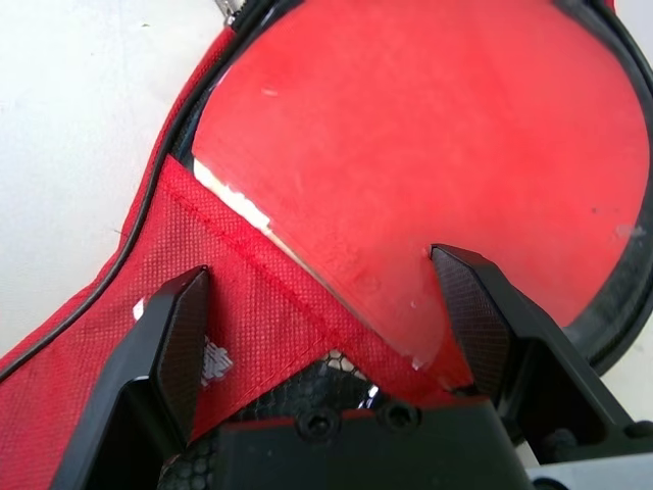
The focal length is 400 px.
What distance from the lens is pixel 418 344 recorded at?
0.120m

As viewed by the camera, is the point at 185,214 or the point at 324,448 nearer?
the point at 324,448

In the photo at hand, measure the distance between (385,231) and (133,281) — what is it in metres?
0.081

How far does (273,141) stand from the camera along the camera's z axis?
0.130m

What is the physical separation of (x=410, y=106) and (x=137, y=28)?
0.345 ft

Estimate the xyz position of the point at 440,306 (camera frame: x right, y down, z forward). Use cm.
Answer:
(3.6, 1.9, 12.3)

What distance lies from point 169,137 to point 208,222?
0.109 feet

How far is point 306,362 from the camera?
11.7cm

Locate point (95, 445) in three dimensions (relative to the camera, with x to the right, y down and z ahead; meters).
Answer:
(-0.037, 0.033, 0.065)

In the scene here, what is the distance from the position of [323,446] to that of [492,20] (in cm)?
14.6

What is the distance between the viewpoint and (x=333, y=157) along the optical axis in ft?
0.416

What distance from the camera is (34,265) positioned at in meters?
0.132

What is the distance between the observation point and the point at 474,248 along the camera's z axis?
0.125m

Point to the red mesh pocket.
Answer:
[256, 307]

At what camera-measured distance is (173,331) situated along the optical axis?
0.294ft

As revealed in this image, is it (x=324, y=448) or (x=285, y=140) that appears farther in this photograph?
(x=285, y=140)

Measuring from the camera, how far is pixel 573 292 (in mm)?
123
